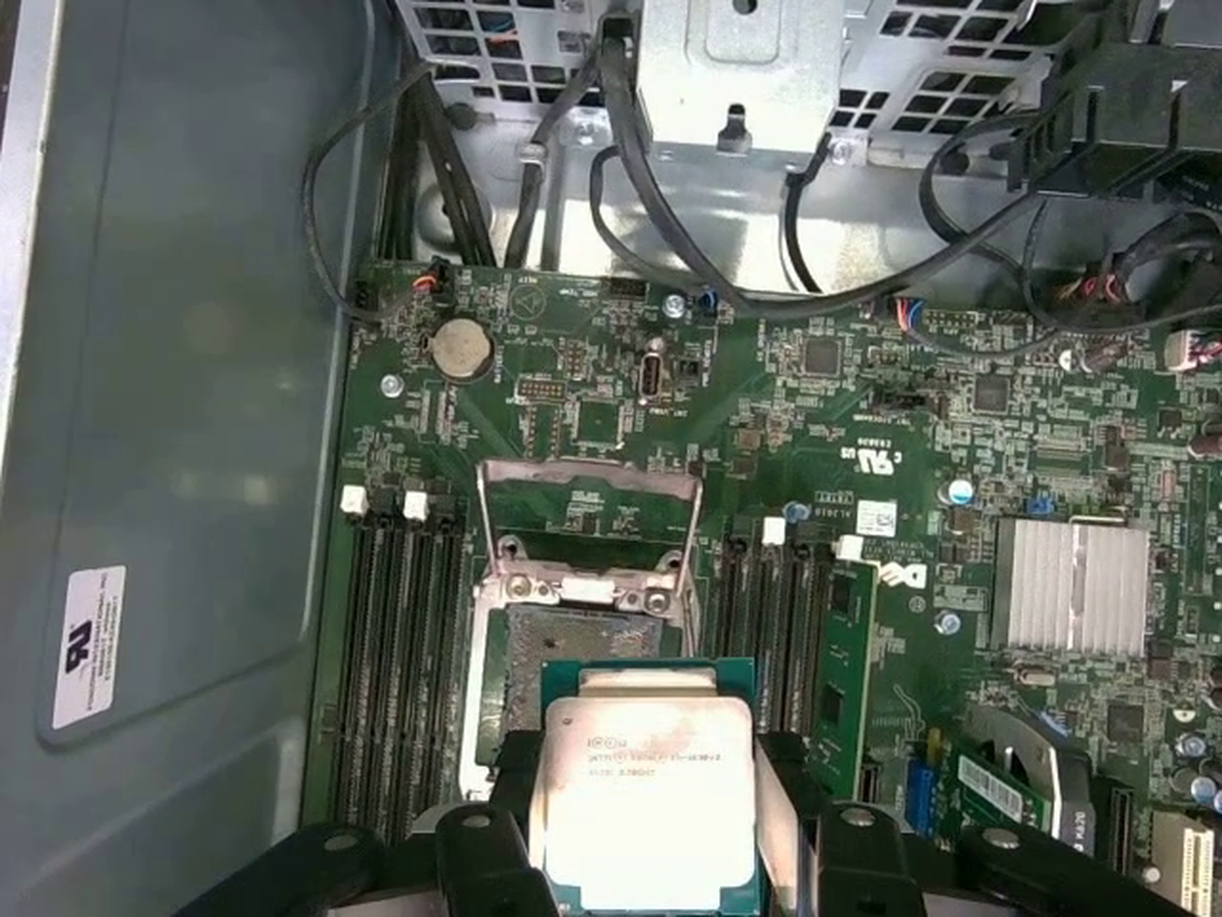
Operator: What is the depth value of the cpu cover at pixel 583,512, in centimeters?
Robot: The camera is separated from the cpu cover at pixel 583,512 by 25.8 cm.
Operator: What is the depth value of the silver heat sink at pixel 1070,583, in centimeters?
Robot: The camera is separated from the silver heat sink at pixel 1070,583 by 24.1 cm.
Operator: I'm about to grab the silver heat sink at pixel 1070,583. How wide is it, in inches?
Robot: A grasp on the silver heat sink at pixel 1070,583 requires a jaw opening of about 1.8 in.
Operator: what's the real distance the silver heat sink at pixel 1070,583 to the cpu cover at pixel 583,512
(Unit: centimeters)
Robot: The distance of the silver heat sink at pixel 1070,583 from the cpu cover at pixel 583,512 is about 15.9 cm.
